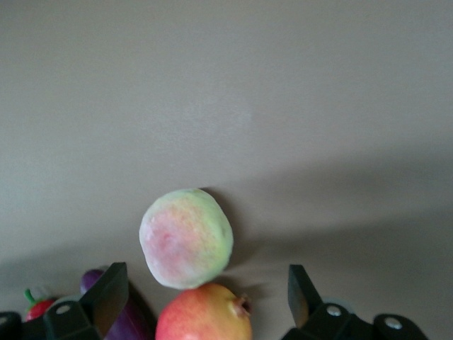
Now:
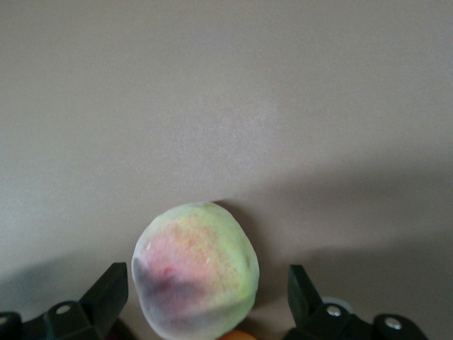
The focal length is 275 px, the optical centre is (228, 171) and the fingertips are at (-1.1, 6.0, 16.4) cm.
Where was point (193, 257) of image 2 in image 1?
[185, 227]
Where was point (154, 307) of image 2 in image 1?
[157, 261]
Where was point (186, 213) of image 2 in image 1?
[180, 197]
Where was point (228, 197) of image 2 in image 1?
[212, 185]
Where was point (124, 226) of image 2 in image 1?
[131, 205]
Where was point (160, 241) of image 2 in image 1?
[161, 216]
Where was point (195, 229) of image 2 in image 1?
[186, 208]
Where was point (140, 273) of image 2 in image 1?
[146, 238]
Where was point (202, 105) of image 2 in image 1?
[193, 113]
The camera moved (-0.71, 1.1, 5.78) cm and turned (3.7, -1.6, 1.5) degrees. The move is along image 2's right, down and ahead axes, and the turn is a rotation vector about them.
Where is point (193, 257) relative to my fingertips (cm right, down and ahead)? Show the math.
Match in image 1: (185, 227)
Lens distortion: small
Corrected for the turn = (185, 227) rotated by (-3.7, 1.6, -1.5) degrees = (194, 247)
Shift in y = 247 - 257 = -10 px
Pixels from centre = 247 - 171 = 76 px
Depth = (focal length × move down - pixels from centre × move ahead) / shift = (275 × 1.1 - 76 × 5.78) / (-10) = (302.5 - 439.28) / (-10) = -136.78 / (-10) = 13.7 cm
Right of the camera = (x - centre x) × depth / focal length = (193 - 228) × 13.7 / 275 = -1.7 cm
Down from the camera = (y - centre y) × depth / focal length = (257 - 171) × 13.7 / 275 = 4.3 cm
Offset = (right, down, depth) - fingertips = (-1.7, 4.3, 13.7) - (-1.1, 6.0, 16.4) = (-0.6, -1.7, -2.7) cm
Between the fingers? no
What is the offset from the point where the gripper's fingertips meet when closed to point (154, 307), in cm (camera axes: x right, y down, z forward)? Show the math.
Match in image 1: (157, 261)
Lens distortion: small
Corrected for the turn = (157, 261) rotated by (-3.7, 1.6, -1.5) degrees = (166, 282)
Shift in y = 282 - 307 = -25 px
Pixels from centre = 282 - 171 = 111 px
Depth = (focal length × move down - pixels from centre × move ahead) / shift = (275 × 1.1 - 111 × 5.78) / (-25) = (302.5 - 641.58) / (-25) = -339.08 / (-25) = 13.6 cm
Right of the camera = (x - centre x) × depth / focal length = (154 - 228) × 13.6 / 275 = -3.7 cm
Down from the camera = (y - centre y) × depth / focal length = (307 - 171) × 13.6 / 275 = 6.7 cm
Offset = (right, down, depth) - fingertips = (-3.7, 6.7, 13.6) - (-1.1, 6.0, 16.4) = (-2.6, 0.7, -2.8) cm
Between the fingers? maybe
